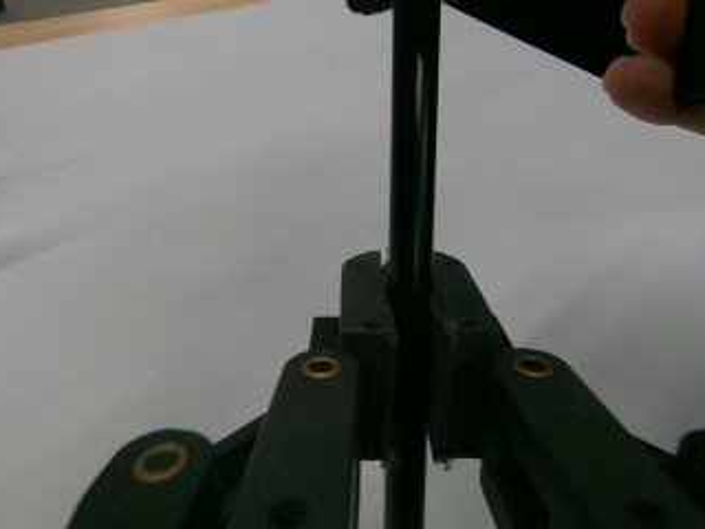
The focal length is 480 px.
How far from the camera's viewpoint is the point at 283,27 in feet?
1.41

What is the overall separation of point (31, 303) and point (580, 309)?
24.7 centimetres

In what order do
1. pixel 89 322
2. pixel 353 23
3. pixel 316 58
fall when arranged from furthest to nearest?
pixel 353 23, pixel 316 58, pixel 89 322

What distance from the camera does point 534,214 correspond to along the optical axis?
267 mm

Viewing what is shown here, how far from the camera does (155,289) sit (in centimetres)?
21.7

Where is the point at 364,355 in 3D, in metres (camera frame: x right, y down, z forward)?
(0.002, 0.014, 0.071)

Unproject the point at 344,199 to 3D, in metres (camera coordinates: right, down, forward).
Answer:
(-0.004, -0.036, 0.268)

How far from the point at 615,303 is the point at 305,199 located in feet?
0.54

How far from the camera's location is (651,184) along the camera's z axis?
291 mm

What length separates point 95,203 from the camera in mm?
254

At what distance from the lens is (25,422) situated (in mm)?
172

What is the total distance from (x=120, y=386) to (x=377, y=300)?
14.7cm

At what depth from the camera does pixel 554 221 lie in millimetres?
264

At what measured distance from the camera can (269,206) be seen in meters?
0.26

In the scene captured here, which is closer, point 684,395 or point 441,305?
point 441,305

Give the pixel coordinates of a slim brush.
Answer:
[413,166]

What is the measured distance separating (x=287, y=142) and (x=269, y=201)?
0.06 meters

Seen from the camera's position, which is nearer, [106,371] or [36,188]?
[106,371]
